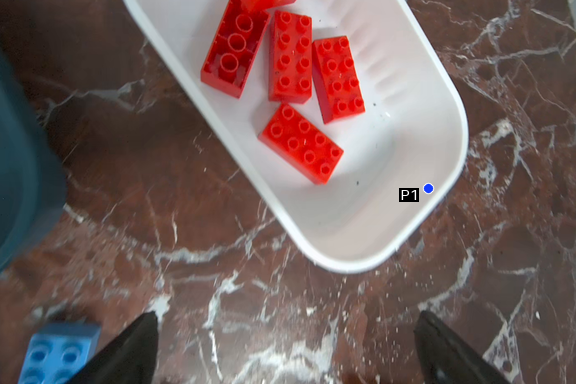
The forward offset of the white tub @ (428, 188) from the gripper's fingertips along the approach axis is 11.7 centimeters.
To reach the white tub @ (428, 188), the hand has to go right.
